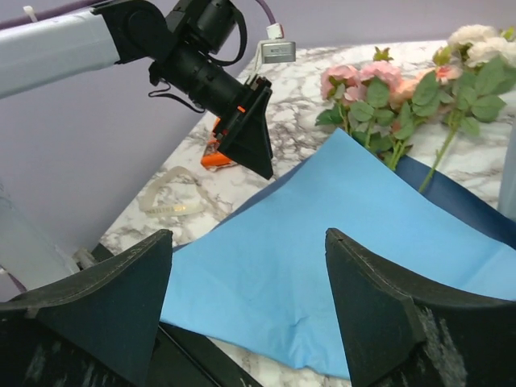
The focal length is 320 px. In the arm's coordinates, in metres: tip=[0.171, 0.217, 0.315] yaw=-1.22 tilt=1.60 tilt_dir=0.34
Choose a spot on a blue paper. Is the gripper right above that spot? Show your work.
Blue paper: at (250, 284)
Where the gripper would land: (370, 374)
Error right in the image ≈ -0.122 m
Error up in the image ≈ 0.108 m
Image right, in the arm's axes = (cos(yaw), sin(yaw)) = (cos(-1.22), sin(-1.22)) = (0.344, -0.939)
Image up, in the arm's axes = (-sin(yaw), cos(yaw)) = (0.939, 0.344)
Move = error right × image right + error up × image up = -0.122 × (0.344, -0.939) + 0.108 × (0.939, 0.344) = (0.059, 0.152) m
Goal = tip + move = (0.171, 0.217) + (0.059, 0.152) = (0.230, 0.369) m
Distance to move = √(0.059² + 0.152²) = 0.163 m
Lined up (within 0.02 m)? 0.163 ≥ 0.02, so no
